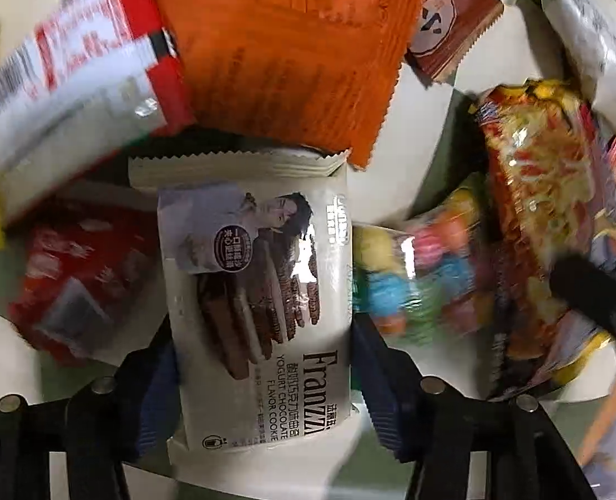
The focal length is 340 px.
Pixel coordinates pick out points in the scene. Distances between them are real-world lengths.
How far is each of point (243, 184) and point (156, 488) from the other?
15.5cm

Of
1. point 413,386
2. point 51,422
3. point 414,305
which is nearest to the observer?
point 51,422

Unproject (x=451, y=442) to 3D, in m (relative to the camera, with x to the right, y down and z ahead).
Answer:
(0.032, 0.042, 0.061)

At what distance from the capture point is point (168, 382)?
0.088 metres

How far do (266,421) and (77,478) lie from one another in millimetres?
66

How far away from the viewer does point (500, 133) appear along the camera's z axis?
0.117 meters

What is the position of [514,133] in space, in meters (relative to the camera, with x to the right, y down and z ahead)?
(0.087, -0.045, 0.116)

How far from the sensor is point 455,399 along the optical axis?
7.5cm

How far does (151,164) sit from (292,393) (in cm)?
8.2

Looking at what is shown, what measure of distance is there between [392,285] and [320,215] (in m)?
0.044

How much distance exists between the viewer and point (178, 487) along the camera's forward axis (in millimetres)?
131

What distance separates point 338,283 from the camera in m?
0.104

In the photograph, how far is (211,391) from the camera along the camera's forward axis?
0.096 metres

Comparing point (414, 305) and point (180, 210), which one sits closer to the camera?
point (180, 210)

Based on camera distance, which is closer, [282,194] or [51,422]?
[51,422]

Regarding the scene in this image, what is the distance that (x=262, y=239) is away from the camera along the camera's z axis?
95 mm

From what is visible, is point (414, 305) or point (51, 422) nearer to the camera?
point (51, 422)

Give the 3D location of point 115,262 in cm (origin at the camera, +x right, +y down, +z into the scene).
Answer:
(-6.6, 0.5, 10.5)

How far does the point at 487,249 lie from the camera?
131mm

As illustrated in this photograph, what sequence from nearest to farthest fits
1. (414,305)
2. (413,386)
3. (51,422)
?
(51,422), (413,386), (414,305)

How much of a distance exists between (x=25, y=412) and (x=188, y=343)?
0.053 metres

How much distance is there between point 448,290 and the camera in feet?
0.425

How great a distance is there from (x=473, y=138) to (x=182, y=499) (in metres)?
0.229
